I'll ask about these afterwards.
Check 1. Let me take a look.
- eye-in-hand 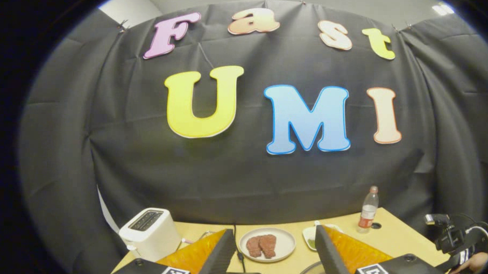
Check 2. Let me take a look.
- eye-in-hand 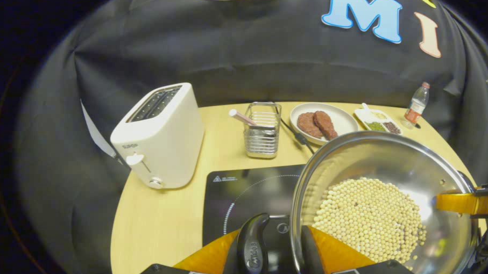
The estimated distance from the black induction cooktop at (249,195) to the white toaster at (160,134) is 191mm.
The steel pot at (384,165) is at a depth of 185mm.
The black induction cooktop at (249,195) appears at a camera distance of 274mm.
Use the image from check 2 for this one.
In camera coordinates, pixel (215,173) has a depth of 320mm.
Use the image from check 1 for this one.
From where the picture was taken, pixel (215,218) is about 695mm away.
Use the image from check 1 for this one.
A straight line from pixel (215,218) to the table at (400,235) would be 817mm long.
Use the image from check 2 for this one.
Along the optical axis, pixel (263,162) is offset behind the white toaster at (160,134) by 126mm.
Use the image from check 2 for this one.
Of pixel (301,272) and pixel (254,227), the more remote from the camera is pixel (254,227).
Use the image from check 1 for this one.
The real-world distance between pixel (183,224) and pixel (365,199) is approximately 819mm.
